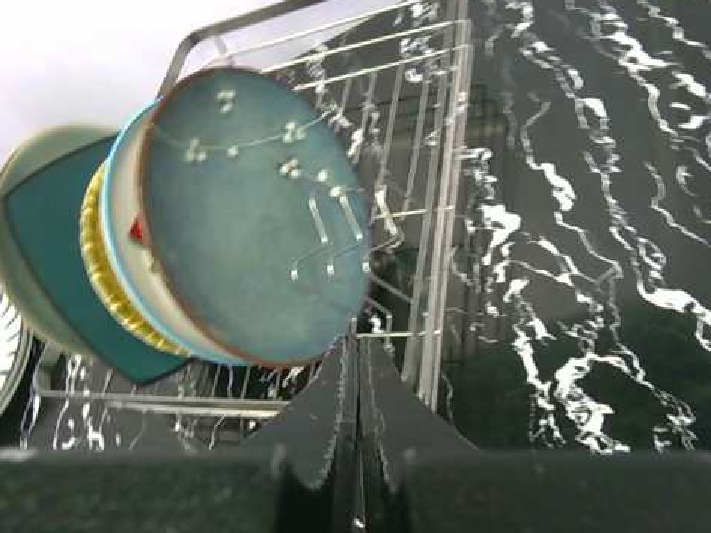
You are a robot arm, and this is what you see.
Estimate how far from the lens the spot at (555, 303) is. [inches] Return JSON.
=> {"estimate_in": 16.5}
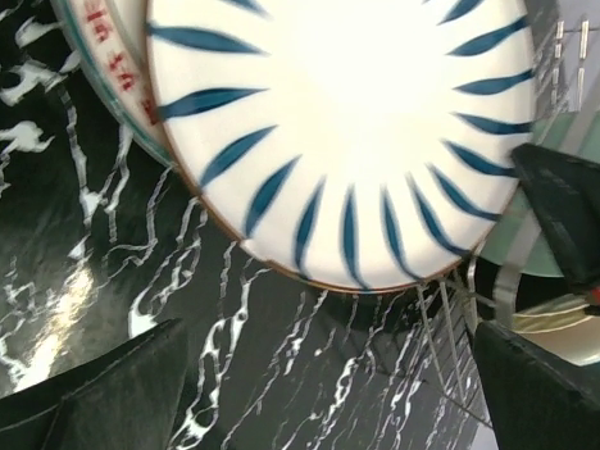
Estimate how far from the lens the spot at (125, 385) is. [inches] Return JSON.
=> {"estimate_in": 3.9}
